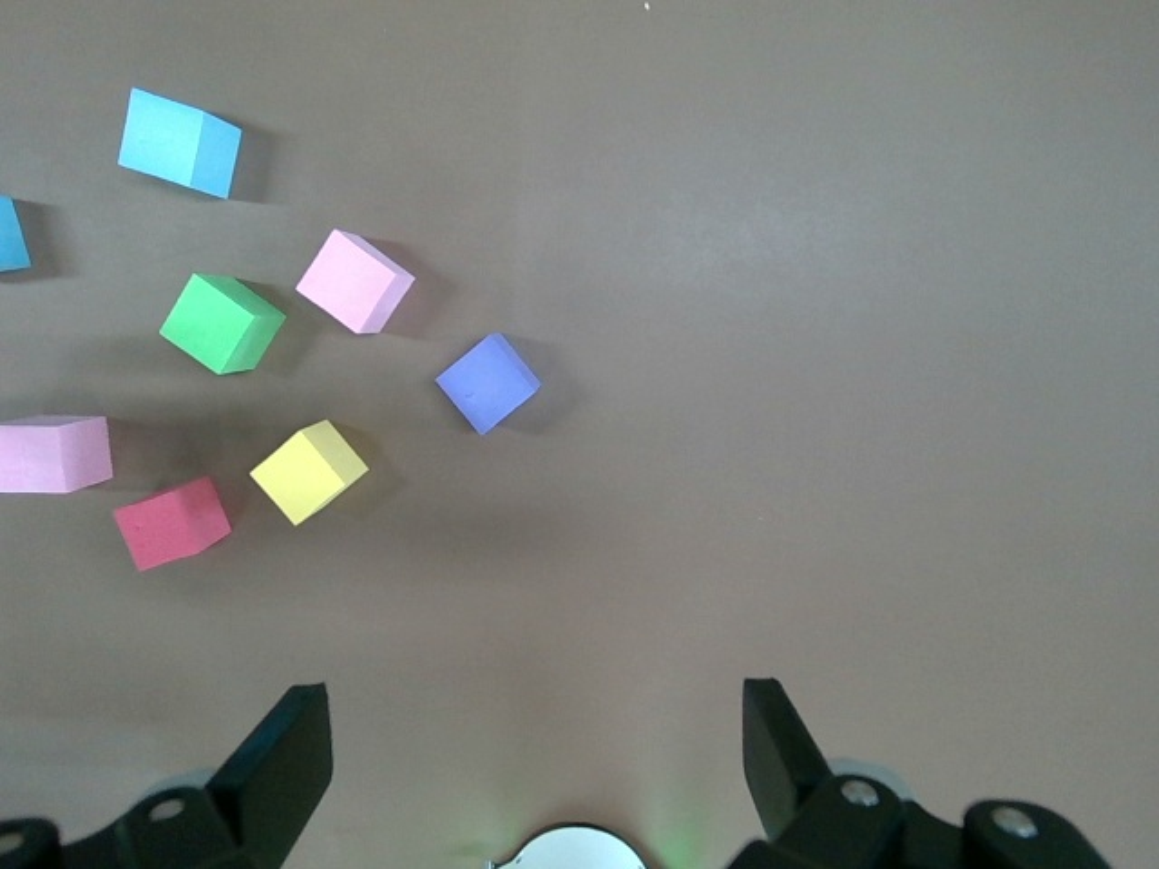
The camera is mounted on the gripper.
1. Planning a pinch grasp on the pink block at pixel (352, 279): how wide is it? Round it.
about 7 centimeters
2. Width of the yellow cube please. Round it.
about 8 centimeters
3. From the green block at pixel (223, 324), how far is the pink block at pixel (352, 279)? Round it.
about 11 centimeters
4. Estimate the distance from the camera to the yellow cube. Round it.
about 59 centimeters
